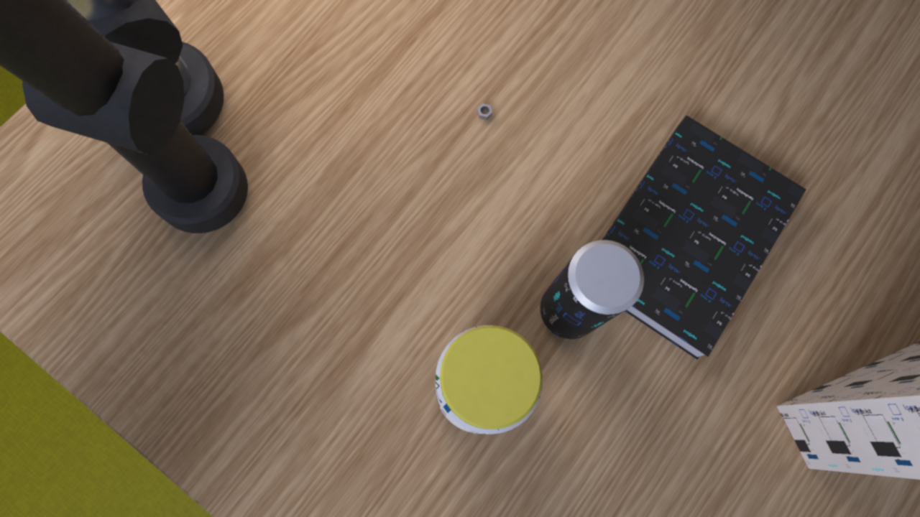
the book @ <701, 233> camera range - 58 cm
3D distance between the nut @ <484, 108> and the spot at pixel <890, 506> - 49 cm
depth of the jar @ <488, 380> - 44 cm
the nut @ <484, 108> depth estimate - 62 cm
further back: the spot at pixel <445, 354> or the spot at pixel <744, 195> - the spot at pixel <744, 195>
